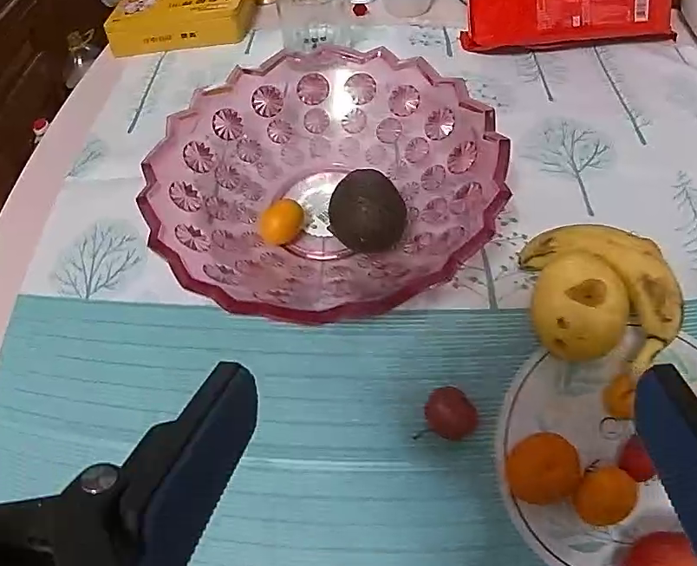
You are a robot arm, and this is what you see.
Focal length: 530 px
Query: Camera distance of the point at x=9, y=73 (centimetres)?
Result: 121 centimetres.
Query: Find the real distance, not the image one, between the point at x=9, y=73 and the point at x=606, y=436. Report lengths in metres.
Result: 1.60 metres.
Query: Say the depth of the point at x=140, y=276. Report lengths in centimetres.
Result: 42 centimetres.
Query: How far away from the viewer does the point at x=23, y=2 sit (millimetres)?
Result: 1198 millimetres.
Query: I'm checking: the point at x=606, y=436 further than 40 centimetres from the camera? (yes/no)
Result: No.
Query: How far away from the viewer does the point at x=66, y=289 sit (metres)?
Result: 0.41 metres.
